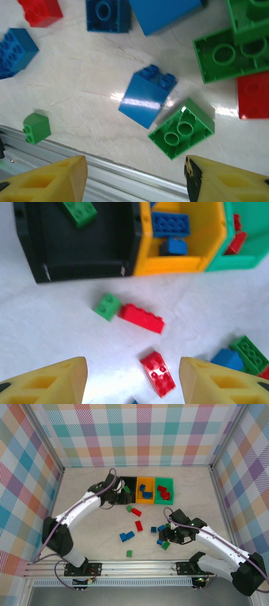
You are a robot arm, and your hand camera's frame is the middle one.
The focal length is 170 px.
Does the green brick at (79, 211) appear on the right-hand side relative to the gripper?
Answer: no
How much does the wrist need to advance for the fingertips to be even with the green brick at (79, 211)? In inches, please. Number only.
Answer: 7.0
